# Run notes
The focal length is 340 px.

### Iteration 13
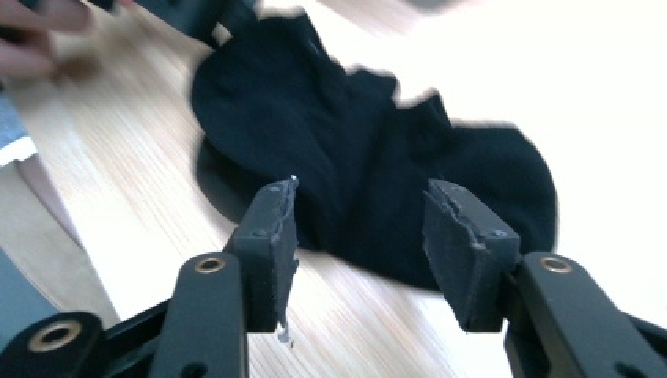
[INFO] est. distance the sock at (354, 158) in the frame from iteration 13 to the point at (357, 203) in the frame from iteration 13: 2.6 centimeters

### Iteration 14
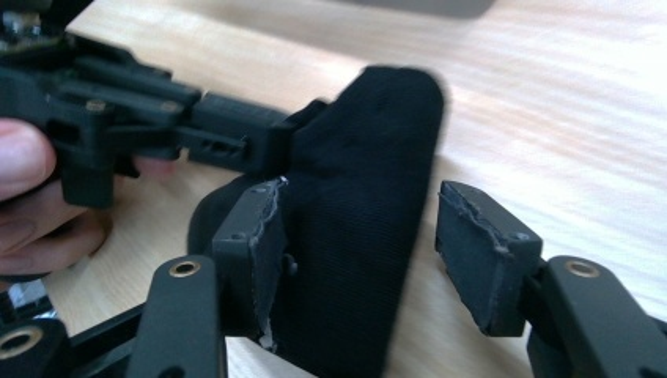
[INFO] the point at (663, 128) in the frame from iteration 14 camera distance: 10.9 centimeters
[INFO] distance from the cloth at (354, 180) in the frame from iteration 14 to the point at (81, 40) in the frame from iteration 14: 13.6 centimeters

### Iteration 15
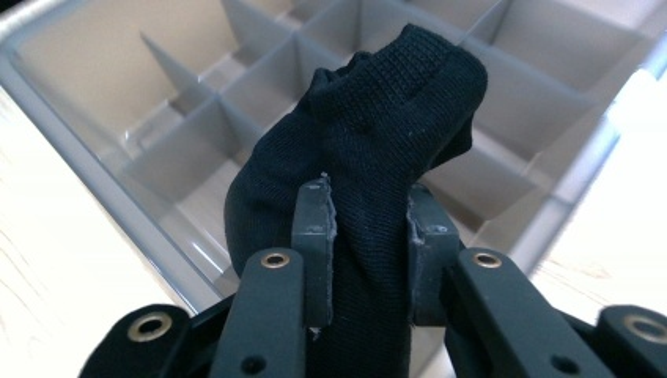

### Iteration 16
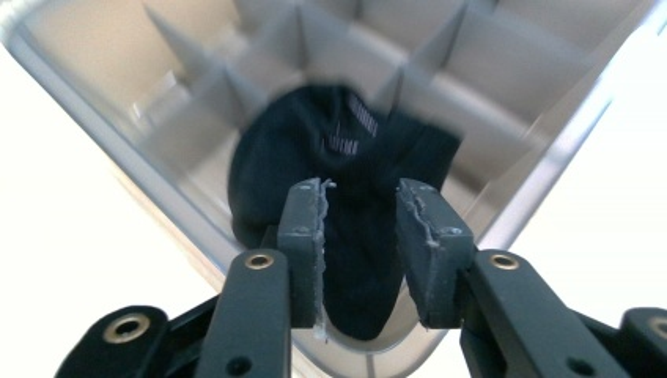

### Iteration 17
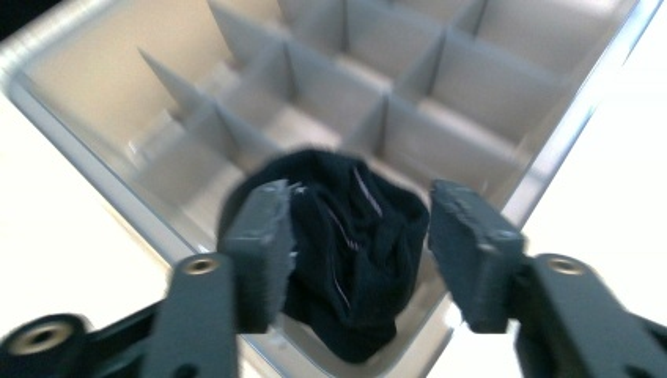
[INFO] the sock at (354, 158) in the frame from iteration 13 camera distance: 16.1 centimeters
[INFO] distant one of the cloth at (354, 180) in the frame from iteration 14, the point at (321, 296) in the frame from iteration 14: the cloth at (354, 180) in the frame from iteration 14
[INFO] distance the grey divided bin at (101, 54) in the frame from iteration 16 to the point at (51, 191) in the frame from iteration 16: 9.5 centimeters
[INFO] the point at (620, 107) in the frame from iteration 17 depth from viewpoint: 22.0 centimeters
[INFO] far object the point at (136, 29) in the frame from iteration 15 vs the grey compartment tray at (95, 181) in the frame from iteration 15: the point at (136, 29) in the frame from iteration 15
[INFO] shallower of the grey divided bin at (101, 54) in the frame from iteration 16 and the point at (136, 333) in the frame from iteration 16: the point at (136, 333) in the frame from iteration 16
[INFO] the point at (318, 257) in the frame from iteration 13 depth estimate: 13.4 centimeters
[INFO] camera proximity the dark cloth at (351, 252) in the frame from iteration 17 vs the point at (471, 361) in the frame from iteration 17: the dark cloth at (351, 252) in the frame from iteration 17
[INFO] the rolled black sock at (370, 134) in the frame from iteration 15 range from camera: 8.4 centimeters
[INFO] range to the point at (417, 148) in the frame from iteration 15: 8.2 centimeters
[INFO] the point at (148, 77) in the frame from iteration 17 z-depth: 22.7 centimeters
